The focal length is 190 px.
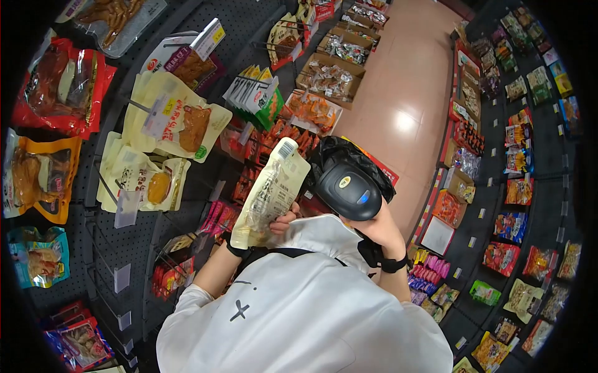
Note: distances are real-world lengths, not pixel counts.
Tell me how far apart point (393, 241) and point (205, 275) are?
0.376 metres

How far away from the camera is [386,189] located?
665 mm

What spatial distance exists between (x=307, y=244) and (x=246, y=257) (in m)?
0.135

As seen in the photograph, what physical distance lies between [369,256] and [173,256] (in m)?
0.760

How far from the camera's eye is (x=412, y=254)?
1077 mm

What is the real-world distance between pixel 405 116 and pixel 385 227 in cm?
149.1

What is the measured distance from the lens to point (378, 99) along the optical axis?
1380mm

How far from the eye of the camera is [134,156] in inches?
9.98

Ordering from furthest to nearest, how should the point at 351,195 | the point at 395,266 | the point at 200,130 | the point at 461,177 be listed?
the point at 461,177
the point at 200,130
the point at 395,266
the point at 351,195

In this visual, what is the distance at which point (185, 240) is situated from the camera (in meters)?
0.654

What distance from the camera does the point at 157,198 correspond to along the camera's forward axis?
13.63 inches

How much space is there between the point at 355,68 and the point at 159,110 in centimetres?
134.0

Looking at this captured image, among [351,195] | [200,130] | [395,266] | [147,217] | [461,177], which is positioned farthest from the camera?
[461,177]

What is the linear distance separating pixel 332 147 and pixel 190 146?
0.512m

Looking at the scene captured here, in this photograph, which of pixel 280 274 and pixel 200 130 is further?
pixel 200 130

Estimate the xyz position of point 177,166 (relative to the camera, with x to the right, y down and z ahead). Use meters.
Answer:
(-0.283, -0.049, 0.393)

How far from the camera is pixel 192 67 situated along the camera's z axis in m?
0.352

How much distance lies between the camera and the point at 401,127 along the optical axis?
1339 millimetres

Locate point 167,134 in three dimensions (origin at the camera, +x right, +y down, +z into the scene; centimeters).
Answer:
(-24.2, -9.9, 29.2)

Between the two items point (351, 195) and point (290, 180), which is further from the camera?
point (290, 180)

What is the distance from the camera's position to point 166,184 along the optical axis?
0.361m

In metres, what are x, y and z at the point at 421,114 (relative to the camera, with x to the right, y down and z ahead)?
(1.099, -0.642, 1.340)
